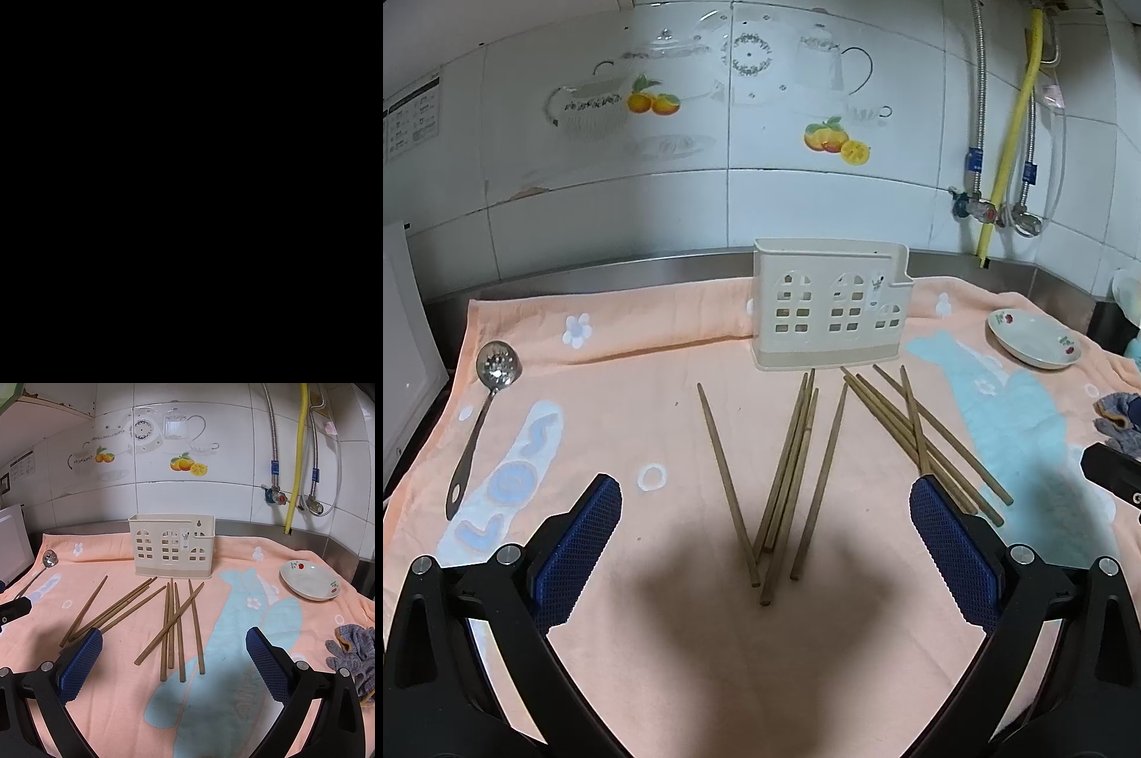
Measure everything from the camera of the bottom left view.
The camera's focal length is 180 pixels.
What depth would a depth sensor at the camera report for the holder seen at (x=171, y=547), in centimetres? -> Estimated at 39.2 cm.
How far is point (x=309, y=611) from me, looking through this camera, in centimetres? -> Point (x=309, y=611) sits about 31.6 cm away.
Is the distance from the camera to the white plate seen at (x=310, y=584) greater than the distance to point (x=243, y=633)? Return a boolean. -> True
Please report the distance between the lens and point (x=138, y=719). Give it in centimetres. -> 15.0 cm or so.
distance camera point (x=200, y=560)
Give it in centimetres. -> I'd say 40.7 cm.
